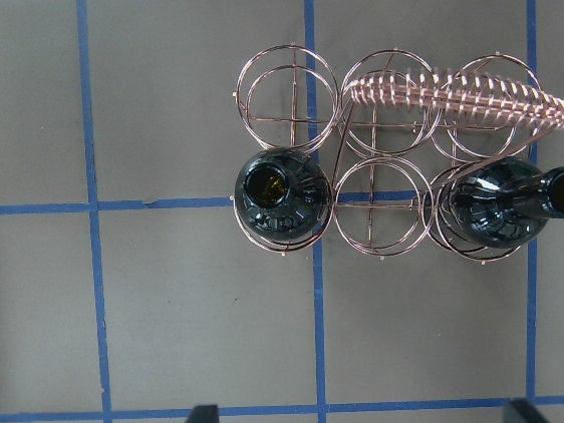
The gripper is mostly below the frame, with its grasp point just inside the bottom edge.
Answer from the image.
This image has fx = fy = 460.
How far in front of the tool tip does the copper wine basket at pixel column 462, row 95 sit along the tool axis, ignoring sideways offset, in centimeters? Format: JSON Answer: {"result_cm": 3.4}
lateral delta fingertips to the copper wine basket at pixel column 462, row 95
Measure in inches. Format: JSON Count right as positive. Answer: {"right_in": 1.7}
